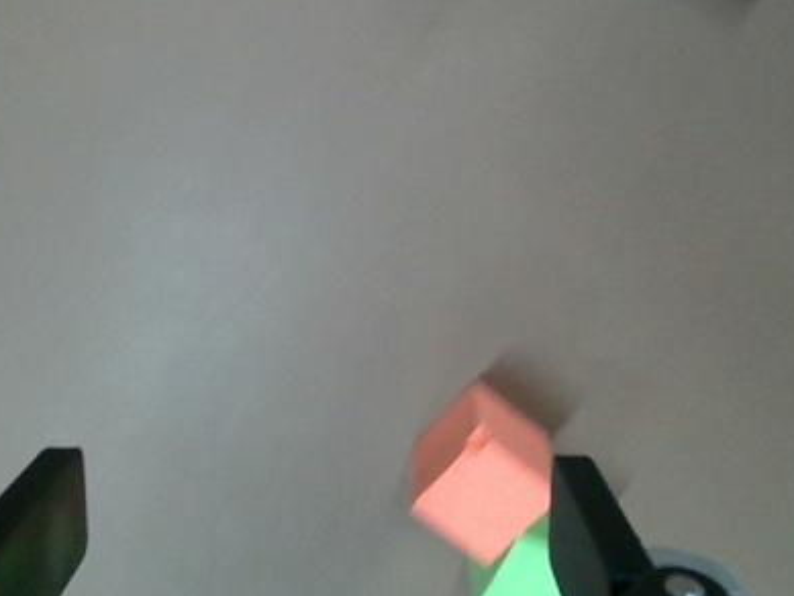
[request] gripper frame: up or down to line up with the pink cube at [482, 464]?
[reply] Down.
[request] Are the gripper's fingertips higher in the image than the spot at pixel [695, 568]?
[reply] Yes.
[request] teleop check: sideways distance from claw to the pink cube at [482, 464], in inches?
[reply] 2.8 in right.
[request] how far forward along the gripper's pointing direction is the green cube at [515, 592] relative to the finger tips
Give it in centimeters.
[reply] 28.1 cm.
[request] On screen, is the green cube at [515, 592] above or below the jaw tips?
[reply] Below.
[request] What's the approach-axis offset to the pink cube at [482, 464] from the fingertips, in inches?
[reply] 10.2 in.
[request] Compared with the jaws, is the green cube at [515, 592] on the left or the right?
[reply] Right.
